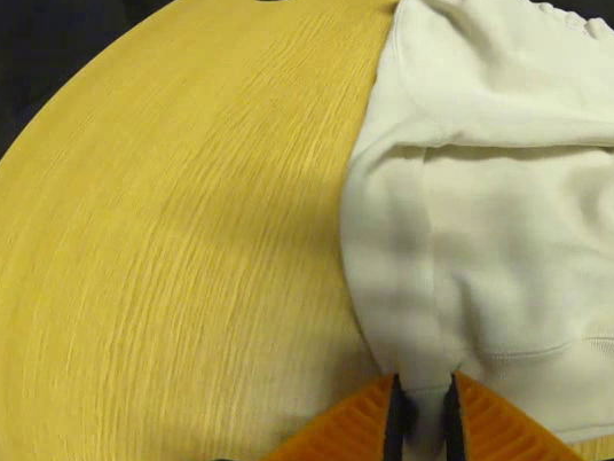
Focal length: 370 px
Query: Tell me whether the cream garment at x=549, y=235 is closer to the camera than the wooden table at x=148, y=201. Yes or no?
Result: Yes.
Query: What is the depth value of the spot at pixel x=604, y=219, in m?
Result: 0.141 metres.
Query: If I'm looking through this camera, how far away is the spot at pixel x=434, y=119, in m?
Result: 0.182 metres.
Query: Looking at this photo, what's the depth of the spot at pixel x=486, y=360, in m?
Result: 0.124 metres.
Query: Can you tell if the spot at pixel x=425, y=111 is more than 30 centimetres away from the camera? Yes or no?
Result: No.
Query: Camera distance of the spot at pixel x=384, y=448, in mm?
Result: 87 millimetres.
